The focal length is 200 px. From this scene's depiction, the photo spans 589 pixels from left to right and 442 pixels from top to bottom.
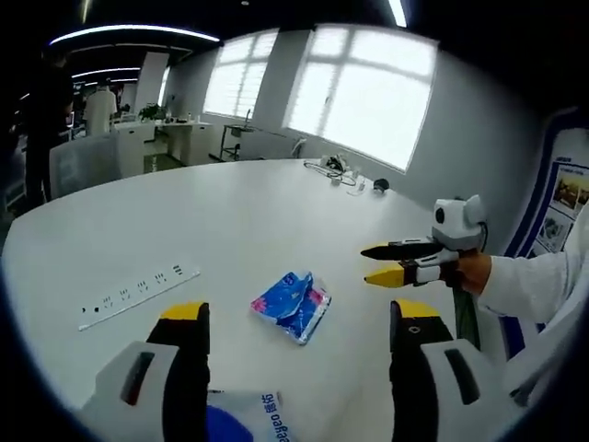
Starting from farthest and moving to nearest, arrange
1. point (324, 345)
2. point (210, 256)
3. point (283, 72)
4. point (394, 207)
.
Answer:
point (283, 72), point (394, 207), point (210, 256), point (324, 345)

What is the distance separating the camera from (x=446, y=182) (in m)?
1.559

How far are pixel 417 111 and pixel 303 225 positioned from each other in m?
1.962

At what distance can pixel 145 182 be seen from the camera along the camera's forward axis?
550 mm

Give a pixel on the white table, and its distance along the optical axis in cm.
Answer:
(239, 221), 52.0 cm

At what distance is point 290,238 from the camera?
516 millimetres

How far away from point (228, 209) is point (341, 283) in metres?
0.382

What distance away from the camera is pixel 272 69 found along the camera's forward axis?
7.598 feet

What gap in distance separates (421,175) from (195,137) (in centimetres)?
315.8

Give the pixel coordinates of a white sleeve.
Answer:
[534,286]

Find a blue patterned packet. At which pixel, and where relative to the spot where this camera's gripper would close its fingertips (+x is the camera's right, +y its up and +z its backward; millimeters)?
[292, 305], offset (-11, -93, -180)

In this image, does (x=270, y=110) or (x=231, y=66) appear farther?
(x=231, y=66)

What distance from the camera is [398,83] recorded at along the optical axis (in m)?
1.562

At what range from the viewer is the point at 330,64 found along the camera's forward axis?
191.1 cm

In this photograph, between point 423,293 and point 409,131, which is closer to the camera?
point 423,293

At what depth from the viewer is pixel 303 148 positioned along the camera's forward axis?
2.440 metres

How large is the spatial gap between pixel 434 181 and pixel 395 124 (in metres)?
0.749

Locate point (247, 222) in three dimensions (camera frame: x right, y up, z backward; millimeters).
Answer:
(-148, -8, -527)

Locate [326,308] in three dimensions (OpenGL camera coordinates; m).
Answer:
(0.049, -0.167, -0.338)

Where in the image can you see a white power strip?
(139,295)

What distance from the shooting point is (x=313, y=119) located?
2.294 m
